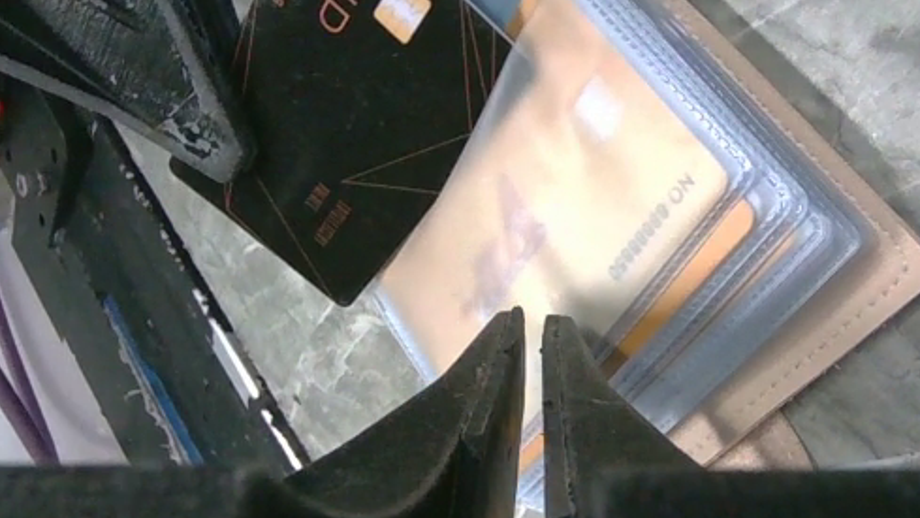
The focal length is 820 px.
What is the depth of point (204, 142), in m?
0.175
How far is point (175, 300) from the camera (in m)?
0.306
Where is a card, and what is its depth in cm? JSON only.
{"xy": [369, 59], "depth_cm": 16.0}
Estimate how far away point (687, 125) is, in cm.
12.8
